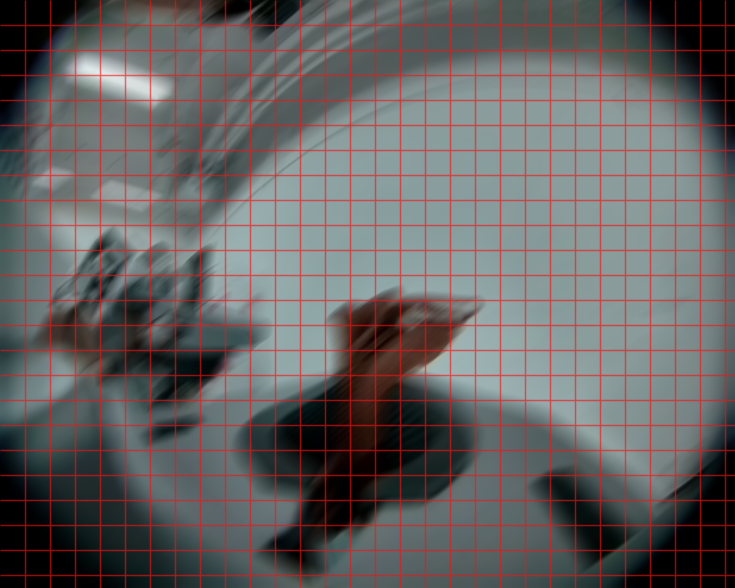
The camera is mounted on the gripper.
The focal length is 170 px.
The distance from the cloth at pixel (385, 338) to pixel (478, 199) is 25.0 inches.
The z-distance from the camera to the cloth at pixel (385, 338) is 3.6 inches.
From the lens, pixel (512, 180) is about 16.8 inches away.
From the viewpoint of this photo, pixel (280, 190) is 45.8 inches away.
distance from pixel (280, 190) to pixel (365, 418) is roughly 59.9 inches
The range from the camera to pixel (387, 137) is 27.9 inches.
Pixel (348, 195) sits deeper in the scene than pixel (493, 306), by 13.4 inches.
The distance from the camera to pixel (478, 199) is 19.3 inches.
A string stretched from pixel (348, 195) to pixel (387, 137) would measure 14.7 inches.
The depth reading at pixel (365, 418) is 3.1 inches.
